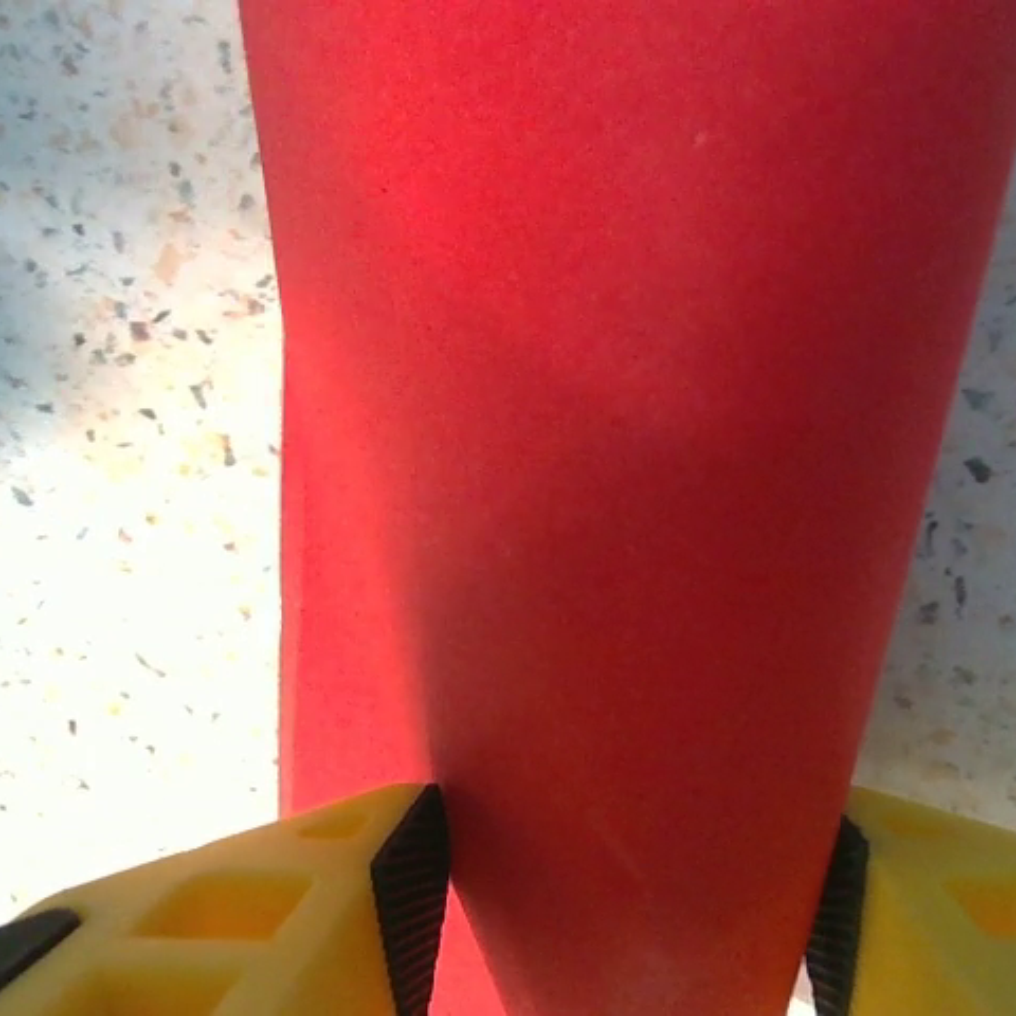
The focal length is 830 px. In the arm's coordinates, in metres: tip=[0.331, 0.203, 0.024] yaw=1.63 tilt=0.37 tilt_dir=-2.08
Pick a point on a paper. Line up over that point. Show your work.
Paper: pixel (648, 424)
Spot straight below the gripper: (618, 824)
Gap right in the image ≈ 0.005 m
Gap up in the image ≈ 0.047 m
Image right, in the arm's axes = (cos(yaw), sin(yaw)) = (cos(1.63), sin(1.63)) = (-0.059, 0.998)
Image up, in the arm's axes = (-sin(yaw), cos(yaw)) = (-0.998, -0.059)
Move = gap right × image right + gap up × image up = 0.005 × (-0.059, 0.998) + 0.047 × (-0.998, -0.059) = (-0.047, 0.002) m
New position = tip + move = (0.331, 0.203) + (-0.047, 0.002) = (0.284, 0.205) m
Distance to move = √((-0.047)² + 0.002²) = 0.047 m
Lined up to begin with (within 0.02 m)? 0.047 ≥ 0.02, so no
